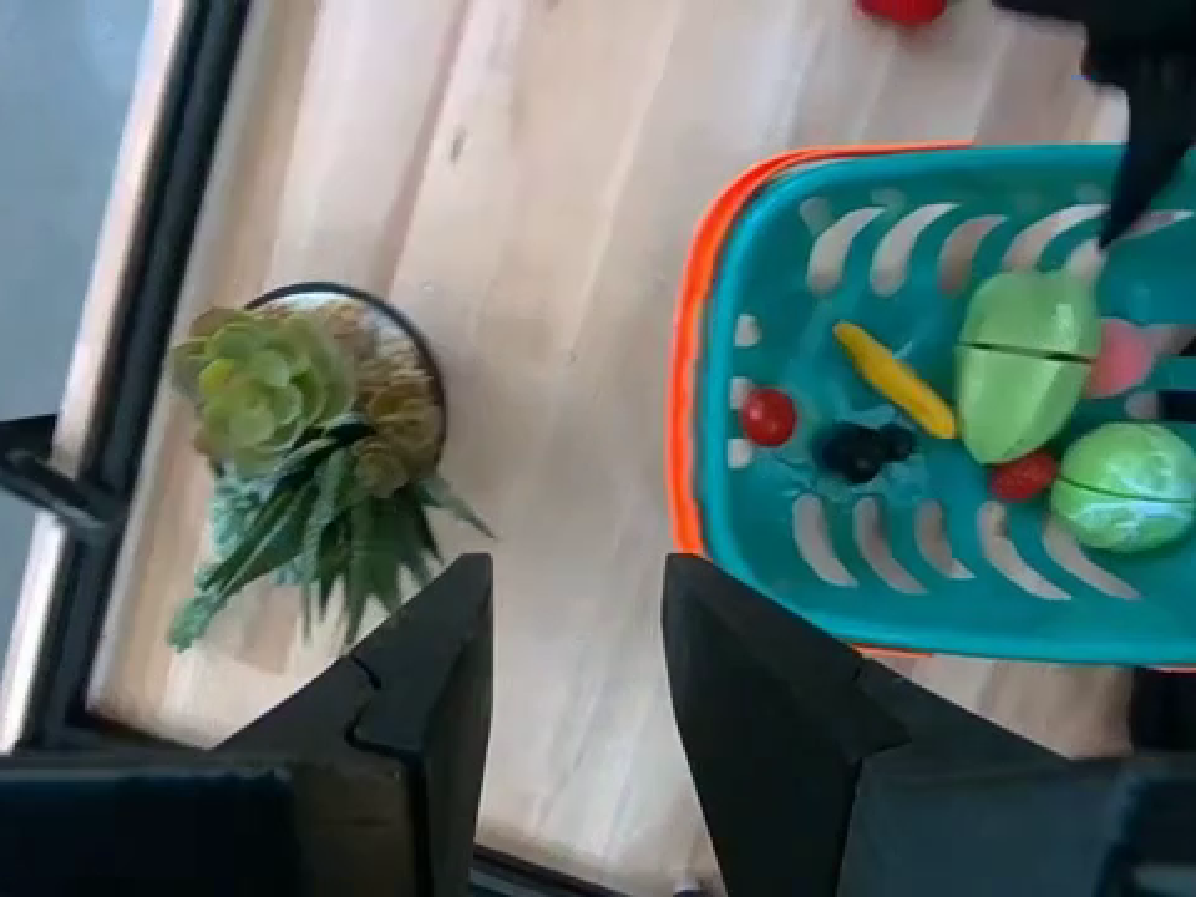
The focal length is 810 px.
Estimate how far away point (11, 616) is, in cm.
134.2
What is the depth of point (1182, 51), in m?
0.161
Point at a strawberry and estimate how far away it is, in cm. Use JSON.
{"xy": [1020, 477], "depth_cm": 33.7}
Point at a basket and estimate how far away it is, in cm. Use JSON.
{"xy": [816, 270], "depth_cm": 34.8}
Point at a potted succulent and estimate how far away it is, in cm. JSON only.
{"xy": [305, 374], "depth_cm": 29.9}
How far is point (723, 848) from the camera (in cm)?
8.5
